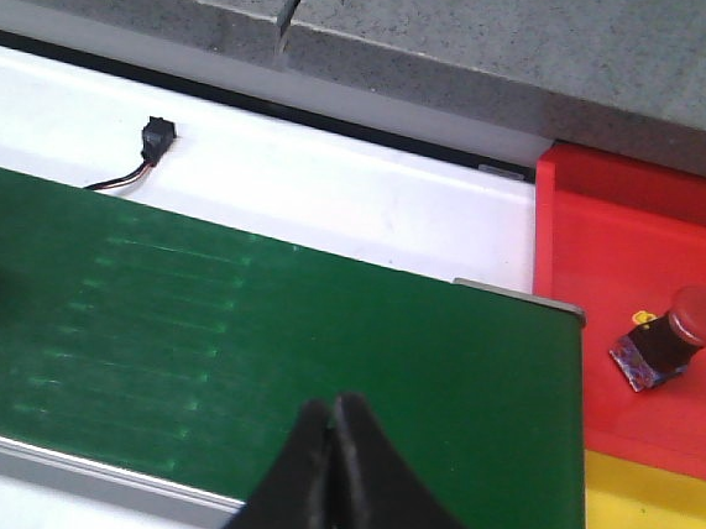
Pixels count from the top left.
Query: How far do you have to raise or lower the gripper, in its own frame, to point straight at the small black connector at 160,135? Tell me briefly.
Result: 9 millimetres up relative to the gripper axis.
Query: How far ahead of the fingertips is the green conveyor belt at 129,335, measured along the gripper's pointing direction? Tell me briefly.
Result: About 179 millimetres.
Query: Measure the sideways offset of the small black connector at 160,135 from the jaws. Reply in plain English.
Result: 135 millimetres to the left to line up with the small black connector at 160,135.
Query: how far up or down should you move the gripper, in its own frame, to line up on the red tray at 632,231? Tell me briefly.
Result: It's 65 millimetres down in the gripper's frame.
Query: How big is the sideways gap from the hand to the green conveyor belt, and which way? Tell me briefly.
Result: Probably 104 millimetres to the left.
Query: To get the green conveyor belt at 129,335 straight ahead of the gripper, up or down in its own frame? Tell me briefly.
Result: Go down.
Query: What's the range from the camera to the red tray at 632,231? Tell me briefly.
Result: Somewhere near 488 millimetres.
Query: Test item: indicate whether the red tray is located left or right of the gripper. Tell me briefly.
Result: For the red tray, it's right.
